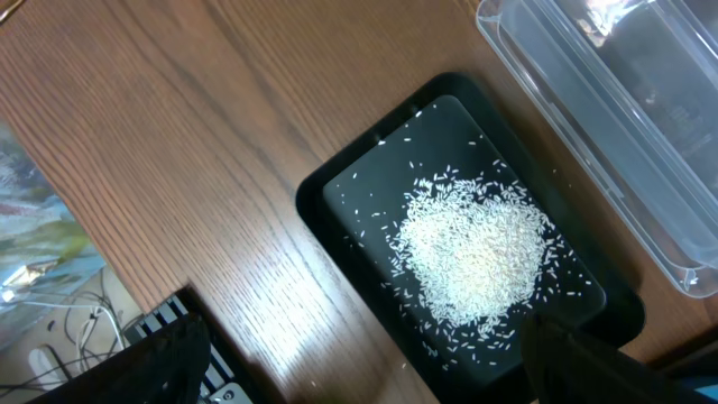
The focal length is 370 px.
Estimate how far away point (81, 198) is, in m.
0.40
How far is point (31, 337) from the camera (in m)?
1.27
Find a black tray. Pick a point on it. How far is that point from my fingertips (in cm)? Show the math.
Where the fingertips would meet: pixel (357, 331), depth ≈ 9.5 cm
Black tray: pixel (444, 129), depth ≈ 34.2 cm
Ahead = object depth − fingertip depth = 34.2 − 9.5 = 24.7 cm
Right of the fingertips ≈ 7.9 cm
Down from the fingertips ≈ -10.2 cm
Distance = √(ahead² + right² + down²) = √(24.7² + 7.9² + (-10.2)²) = 27.9 cm
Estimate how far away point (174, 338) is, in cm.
8.9
